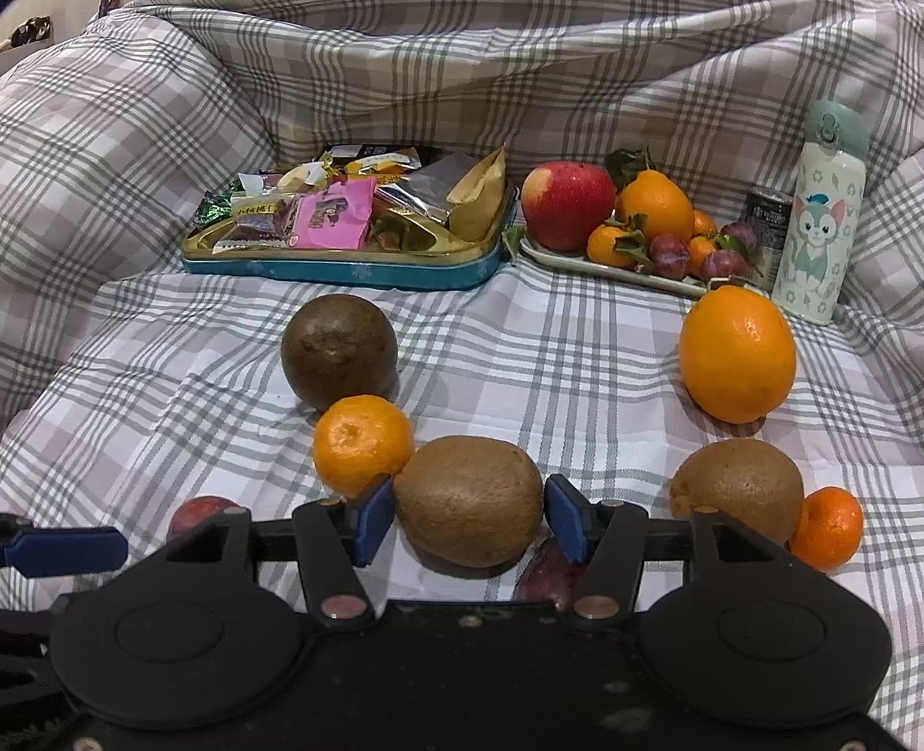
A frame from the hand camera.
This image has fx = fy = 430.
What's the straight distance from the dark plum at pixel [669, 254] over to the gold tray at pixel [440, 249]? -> Around 16.8 cm, point to point.
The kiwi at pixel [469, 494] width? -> I'd say 4.6 cm.
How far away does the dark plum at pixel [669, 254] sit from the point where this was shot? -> It's about 28.9 cm away.
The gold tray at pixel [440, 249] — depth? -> I'd estimate 29.0 cm.
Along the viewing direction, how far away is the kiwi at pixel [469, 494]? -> The camera is 12.6 cm from the kiwi at pixel [469, 494].
